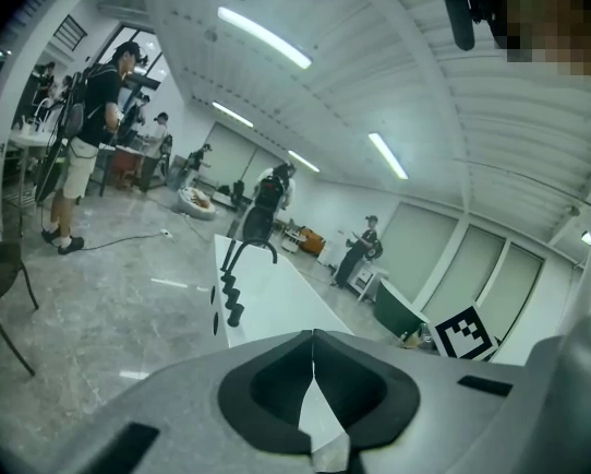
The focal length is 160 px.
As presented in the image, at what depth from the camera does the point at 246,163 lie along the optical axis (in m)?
5.743

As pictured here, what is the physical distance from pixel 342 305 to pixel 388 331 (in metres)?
0.962

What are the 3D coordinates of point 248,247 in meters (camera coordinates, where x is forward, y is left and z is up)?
(1.478, 0.431, -0.091)

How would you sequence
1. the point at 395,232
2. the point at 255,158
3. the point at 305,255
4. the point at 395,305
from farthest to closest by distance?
the point at 255,158
the point at 305,255
the point at 395,232
the point at 395,305

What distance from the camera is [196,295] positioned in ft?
4.311

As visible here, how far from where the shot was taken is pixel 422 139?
1.838m

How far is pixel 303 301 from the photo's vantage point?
4.024 feet

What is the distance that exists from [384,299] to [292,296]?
7.052ft

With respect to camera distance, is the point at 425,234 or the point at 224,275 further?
the point at 425,234

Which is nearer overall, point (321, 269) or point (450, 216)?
point (450, 216)

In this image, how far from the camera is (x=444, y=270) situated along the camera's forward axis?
240.0 cm

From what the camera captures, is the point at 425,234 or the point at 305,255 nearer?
the point at 425,234

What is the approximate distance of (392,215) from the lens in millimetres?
3764

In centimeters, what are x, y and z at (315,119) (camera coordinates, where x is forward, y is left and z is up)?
(297.9, -37.2, 238.1)

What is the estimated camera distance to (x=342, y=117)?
249.2cm

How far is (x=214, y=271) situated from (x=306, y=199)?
5.758m

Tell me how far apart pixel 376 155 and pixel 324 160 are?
1.995 m

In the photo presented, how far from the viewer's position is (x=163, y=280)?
1.239m

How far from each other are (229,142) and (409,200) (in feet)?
19.305

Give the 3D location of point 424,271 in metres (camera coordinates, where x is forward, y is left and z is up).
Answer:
(2.756, -2.622, -0.667)

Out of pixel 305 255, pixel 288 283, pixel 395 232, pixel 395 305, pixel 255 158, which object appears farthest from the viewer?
pixel 255 158

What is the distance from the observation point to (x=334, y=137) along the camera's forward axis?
3.267 meters

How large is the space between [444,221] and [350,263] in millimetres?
2248
